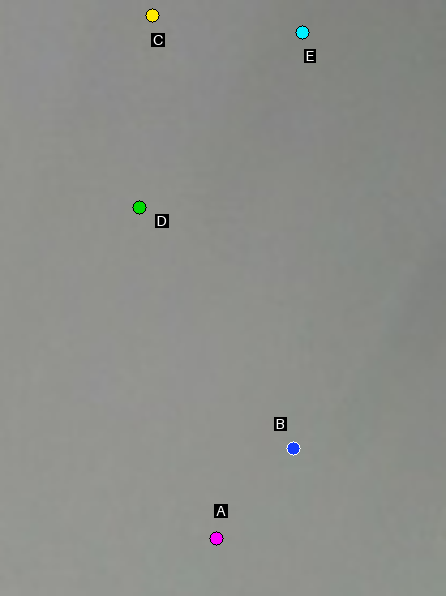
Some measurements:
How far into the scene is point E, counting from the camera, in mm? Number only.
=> 227
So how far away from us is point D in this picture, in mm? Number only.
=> 266
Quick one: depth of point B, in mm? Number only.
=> 231
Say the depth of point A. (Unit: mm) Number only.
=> 248
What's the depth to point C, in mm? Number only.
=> 260
